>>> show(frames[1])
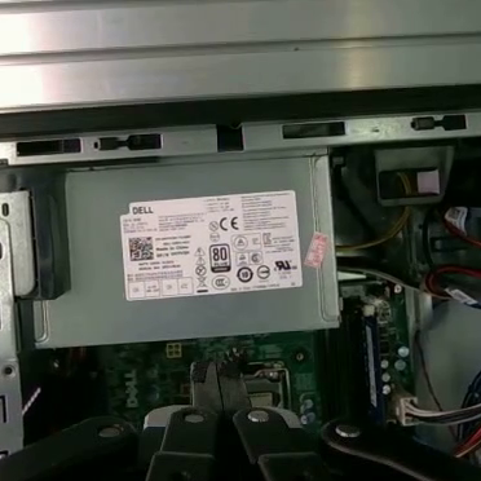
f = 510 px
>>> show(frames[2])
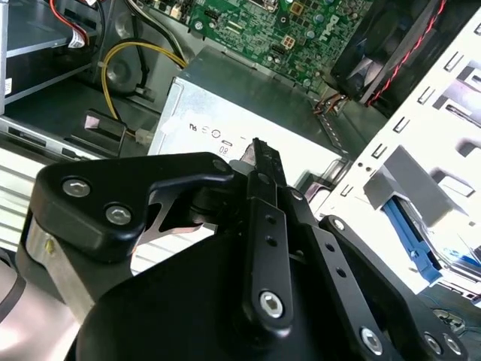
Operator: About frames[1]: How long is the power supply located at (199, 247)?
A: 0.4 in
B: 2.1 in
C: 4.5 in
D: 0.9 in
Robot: C: 4.5 in
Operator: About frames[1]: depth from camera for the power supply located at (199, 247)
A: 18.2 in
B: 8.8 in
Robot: B: 8.8 in
